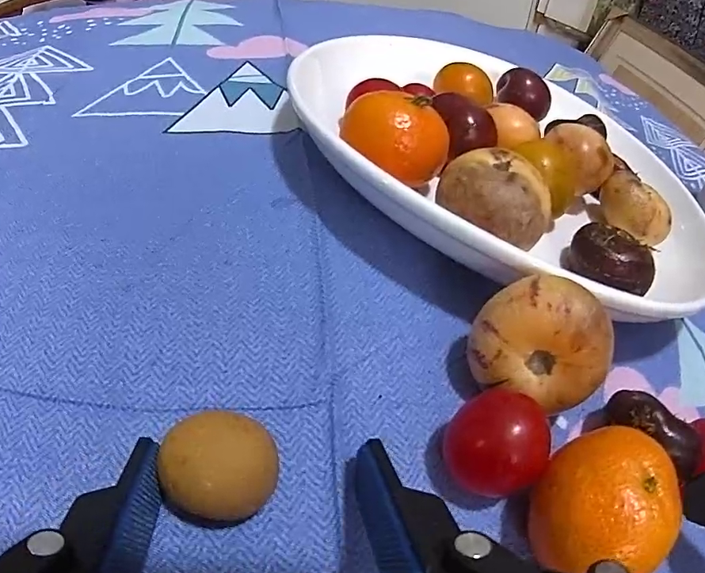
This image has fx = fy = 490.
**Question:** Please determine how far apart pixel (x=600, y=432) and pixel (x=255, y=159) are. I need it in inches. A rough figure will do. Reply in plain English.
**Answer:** It comes to 7 inches.

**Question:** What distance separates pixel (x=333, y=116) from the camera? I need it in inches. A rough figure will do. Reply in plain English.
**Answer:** Approximately 9 inches.

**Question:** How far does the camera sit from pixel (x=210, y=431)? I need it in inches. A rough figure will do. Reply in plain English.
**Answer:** Estimated at 4 inches.

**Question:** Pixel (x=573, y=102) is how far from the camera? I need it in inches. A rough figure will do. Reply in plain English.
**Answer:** It's roughly 13 inches from the lens.

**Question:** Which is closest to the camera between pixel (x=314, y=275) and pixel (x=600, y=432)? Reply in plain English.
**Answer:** Pretty sure it's pixel (x=600, y=432).

